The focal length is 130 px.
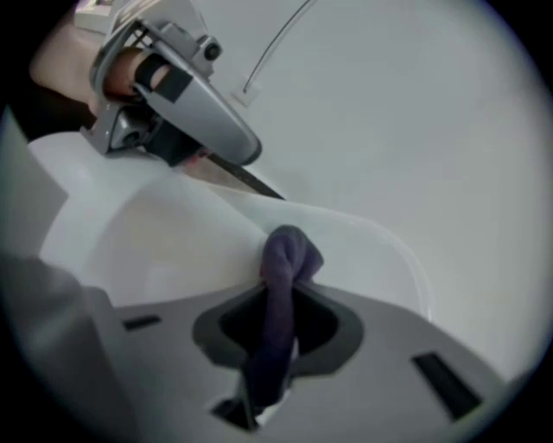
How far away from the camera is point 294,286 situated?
92 millimetres

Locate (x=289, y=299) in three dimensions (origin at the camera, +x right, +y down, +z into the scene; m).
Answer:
(0.008, 0.061, 0.090)

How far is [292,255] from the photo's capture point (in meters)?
0.112

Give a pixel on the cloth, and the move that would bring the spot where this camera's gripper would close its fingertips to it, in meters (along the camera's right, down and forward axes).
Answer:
(285, 260), offset (0.013, -0.019, 0.000)

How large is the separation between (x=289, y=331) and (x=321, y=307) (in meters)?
0.039

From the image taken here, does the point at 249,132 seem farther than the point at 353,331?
Yes

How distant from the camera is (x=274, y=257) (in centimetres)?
10.7

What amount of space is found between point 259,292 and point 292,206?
0.412ft

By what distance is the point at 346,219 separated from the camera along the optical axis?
167 millimetres

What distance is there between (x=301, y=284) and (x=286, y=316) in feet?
0.087

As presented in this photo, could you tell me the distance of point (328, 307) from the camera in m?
0.060

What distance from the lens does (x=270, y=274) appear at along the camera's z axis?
3.91 inches

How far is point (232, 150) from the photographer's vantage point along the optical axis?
68 mm

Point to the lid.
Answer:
(164, 242)

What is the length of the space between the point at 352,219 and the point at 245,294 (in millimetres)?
159

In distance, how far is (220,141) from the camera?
0.062 metres

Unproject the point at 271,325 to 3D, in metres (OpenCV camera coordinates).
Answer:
(-0.004, 0.078, 0.080)
